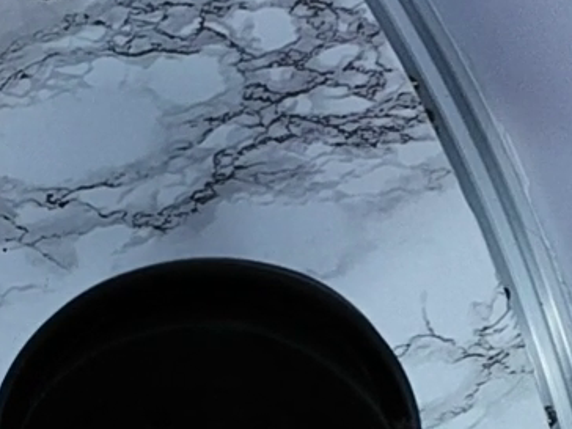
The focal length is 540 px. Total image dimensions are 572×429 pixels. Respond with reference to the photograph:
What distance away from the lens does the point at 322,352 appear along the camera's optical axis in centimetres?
9.5

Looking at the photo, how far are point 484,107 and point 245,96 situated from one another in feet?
0.387

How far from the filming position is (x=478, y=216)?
0.798ft

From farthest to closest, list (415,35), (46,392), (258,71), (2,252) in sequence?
(415,35), (258,71), (2,252), (46,392)

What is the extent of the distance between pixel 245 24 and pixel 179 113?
0.051m

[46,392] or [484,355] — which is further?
[484,355]

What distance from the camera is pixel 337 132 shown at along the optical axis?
0.755ft

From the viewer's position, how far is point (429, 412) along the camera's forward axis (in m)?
0.223

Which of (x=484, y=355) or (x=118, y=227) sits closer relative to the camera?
(x=118, y=227)

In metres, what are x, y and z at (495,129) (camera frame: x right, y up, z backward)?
(0.103, 0.040, -0.251)

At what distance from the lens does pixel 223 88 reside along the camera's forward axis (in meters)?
0.223

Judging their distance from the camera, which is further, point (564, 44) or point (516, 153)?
point (516, 153)

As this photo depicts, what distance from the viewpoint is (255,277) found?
0.099 meters

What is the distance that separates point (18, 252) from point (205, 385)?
0.476ft

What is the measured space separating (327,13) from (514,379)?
7.44 inches

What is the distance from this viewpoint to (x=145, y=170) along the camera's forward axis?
0.697 ft

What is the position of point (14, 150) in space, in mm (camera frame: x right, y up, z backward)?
(-111, 26, -203)

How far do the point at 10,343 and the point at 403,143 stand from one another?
18.6 cm

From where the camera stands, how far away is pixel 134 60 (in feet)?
0.713

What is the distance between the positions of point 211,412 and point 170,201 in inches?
5.35

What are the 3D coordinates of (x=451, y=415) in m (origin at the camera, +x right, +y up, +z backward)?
(0.076, -0.088, -0.225)

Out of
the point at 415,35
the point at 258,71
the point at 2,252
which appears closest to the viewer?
the point at 2,252

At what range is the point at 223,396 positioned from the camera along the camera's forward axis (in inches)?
3.46
